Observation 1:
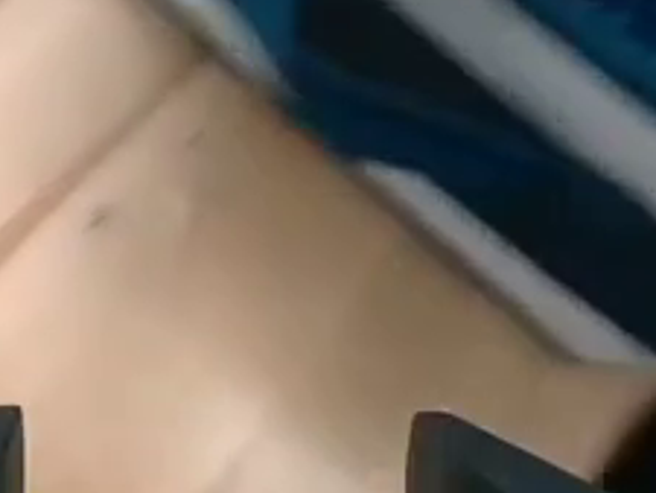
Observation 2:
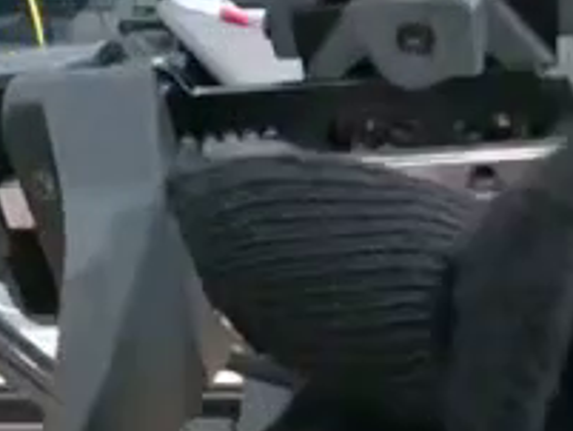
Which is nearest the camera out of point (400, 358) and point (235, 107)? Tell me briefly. Point (400, 358), by the look of it.
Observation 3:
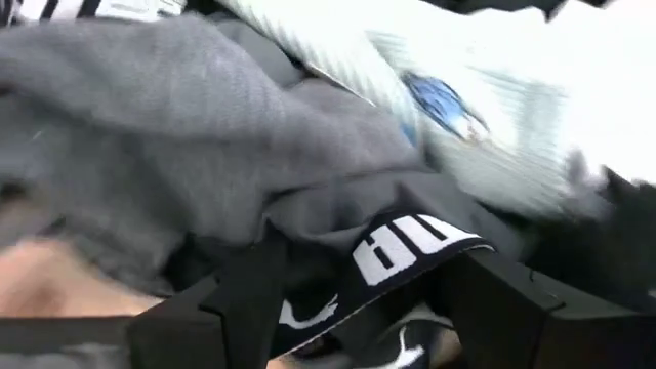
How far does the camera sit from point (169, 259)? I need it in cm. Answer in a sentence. The camera is 10.1 cm from point (169, 259).
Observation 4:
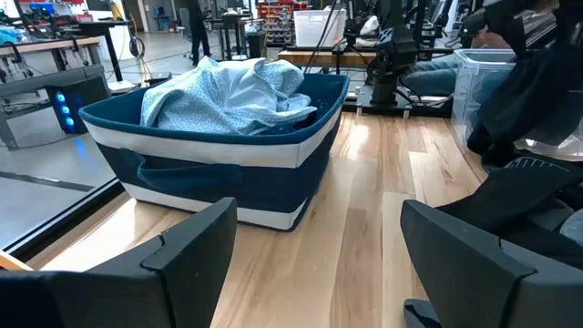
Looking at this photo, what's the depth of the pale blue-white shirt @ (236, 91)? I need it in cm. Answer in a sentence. The camera is 37.3 cm from the pale blue-white shirt @ (236, 91).
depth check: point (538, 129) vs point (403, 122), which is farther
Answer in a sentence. Point (403, 122) lies farther out.
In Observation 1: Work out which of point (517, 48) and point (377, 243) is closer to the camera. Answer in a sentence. Point (517, 48) is nearer the lens.
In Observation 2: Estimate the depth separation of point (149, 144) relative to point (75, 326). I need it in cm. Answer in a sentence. The gap is 2.5 cm.
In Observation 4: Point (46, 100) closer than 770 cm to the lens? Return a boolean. True
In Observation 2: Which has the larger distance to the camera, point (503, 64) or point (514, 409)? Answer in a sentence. I think point (503, 64).
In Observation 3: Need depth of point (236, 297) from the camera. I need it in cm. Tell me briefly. 6.3 cm or so.
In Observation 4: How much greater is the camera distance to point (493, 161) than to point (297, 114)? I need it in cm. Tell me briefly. Estimated 10.3 cm.
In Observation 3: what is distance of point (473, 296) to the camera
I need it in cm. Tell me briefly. 8.1 cm, roughly.
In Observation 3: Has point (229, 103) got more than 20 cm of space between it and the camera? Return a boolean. False
